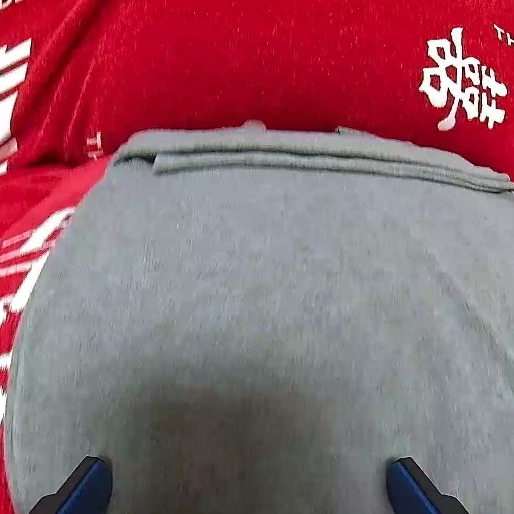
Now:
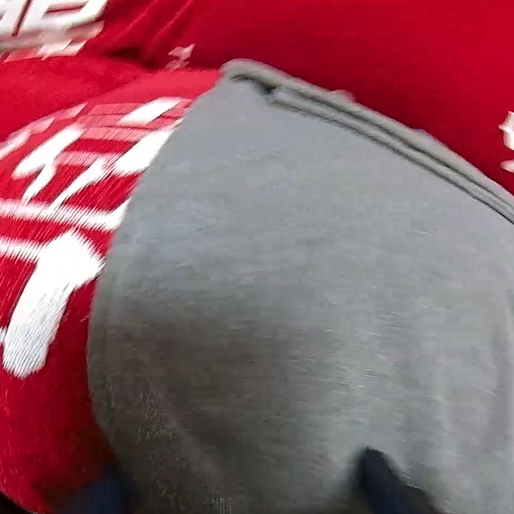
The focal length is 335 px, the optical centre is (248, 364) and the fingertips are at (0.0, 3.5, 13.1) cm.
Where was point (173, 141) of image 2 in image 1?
[47, 266]
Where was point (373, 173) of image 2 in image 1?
[269, 201]
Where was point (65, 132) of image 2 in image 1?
out of view
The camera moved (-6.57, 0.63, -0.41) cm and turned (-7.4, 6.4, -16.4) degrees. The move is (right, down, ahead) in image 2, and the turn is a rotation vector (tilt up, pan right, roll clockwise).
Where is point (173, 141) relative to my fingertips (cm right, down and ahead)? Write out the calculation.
Match in image 1: (47, 266)
Lens distortion: too large to triangulate
Depth ≈ 14.4 cm
Right of the camera ≈ -4.0 cm
Down from the camera ≈ -11.7 cm
Offset = (right, down, depth) - fingertips = (-4.0, -11.7, 14.4) - (0.0, 3.5, 13.1) = (-4.0, -15.2, 1.3) cm
Between the fingers? no
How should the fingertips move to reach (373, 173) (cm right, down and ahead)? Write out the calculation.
Match in image 1: (269, 201)
Lens distortion: too large to triangulate
Depth ≈ 17.6 cm
Right of the camera ≈ 7.9 cm
Down from the camera ≈ -12.1 cm
Offset = (right, down, depth) - fingertips = (7.9, -12.1, 17.6) - (0.0, 3.5, 13.1) = (7.9, -15.6, 4.5) cm
Between the fingers? no
